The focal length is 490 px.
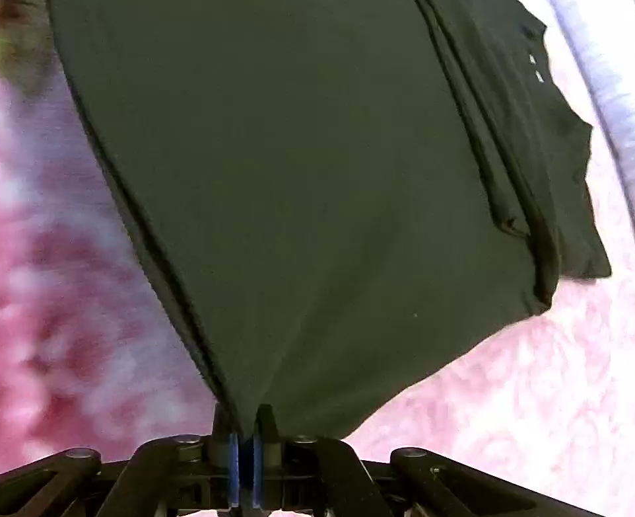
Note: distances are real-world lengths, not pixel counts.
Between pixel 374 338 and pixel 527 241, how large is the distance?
179 mm

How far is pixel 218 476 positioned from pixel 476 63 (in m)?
0.344

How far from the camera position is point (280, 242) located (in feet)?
0.614

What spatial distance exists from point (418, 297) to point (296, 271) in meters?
0.092

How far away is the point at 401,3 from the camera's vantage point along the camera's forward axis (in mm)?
286

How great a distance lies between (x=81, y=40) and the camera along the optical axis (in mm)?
160

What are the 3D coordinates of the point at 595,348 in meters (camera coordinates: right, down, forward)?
(0.282, 0.082, 0.430)

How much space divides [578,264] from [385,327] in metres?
0.268

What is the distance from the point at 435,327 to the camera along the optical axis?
0.261 metres

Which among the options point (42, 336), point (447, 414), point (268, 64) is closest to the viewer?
point (42, 336)

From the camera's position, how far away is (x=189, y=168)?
172 millimetres

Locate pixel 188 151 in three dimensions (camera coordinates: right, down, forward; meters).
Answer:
(-0.046, -0.040, 0.173)

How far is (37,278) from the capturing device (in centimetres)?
15.1

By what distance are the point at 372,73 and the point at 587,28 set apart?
0.644 meters

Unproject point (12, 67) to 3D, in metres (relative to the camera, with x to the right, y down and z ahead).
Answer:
(-0.117, -0.080, 0.158)

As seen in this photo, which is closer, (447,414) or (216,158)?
(216,158)

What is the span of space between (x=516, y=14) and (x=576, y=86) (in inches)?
8.84

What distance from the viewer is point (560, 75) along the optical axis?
0.550m

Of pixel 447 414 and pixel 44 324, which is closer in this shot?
pixel 44 324

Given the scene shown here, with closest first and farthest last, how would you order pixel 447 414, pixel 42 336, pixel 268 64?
pixel 42 336
pixel 268 64
pixel 447 414

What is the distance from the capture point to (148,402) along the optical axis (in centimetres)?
16.5

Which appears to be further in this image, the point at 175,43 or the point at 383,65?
the point at 383,65

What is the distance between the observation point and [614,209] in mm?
555
